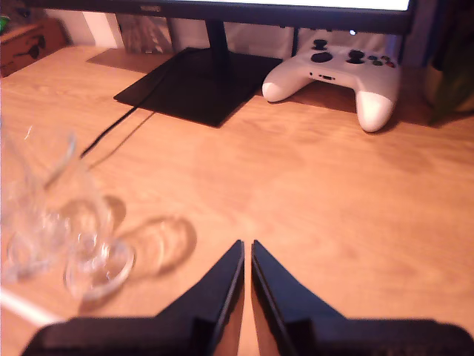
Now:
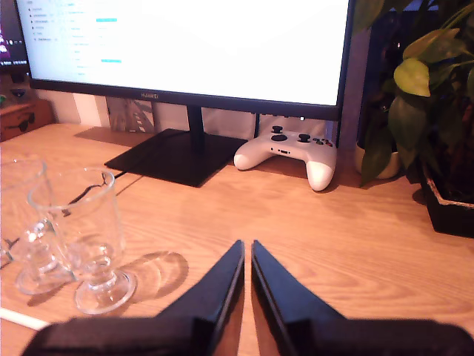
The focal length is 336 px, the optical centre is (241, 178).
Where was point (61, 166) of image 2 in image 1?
[70, 101]
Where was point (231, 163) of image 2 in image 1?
[260, 93]
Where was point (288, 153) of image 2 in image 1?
[332, 79]
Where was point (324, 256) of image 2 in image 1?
[370, 232]
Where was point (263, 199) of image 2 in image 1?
[296, 143]
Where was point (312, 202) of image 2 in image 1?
[361, 148]
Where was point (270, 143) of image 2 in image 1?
[309, 66]
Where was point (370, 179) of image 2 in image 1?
[445, 113]
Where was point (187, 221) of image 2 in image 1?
[200, 174]
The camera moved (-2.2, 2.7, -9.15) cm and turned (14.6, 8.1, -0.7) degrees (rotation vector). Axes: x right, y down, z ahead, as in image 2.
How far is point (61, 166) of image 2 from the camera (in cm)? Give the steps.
In image 1: (70, 101)
Lens distortion: small
With the camera's turn undone = (70, 101) rotated by (-14.6, -8.1, 0.7) degrees = (11, 183)
Parallax in x = 11 − 61 = -50 px
Pixels from centre = 11 − 241 = -230 px
Depth = (focal length × move right − pixels from centre × move ahead) ÷ parallax = (336 × (-2.2) − (-230) × (-9.15)) ÷ (-50) = (-739.2 − 2104.5) ÷ (-50) = -2843.7 ÷ (-50) = 56.9 cm
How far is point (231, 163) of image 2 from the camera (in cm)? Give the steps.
In image 1: (260, 93)
Lens distortion: small
With the camera's turn undone = (260, 93) rotated by (-14.6, -8.1, 0.7) degrees = (213, 180)
Parallax in x = 213 − 231 = -18 px
Pixels from centre = 213 − 241 = -28 px
Depth = (focal length × move right − pixels from centre × move ahead) ÷ parallax = (336 × (-2.2) − (-28) × (-9.15)) ÷ (-18) = (-739.2 − 256.2) ÷ (-18) = -995.4 ÷ (-18) = 55.3 cm
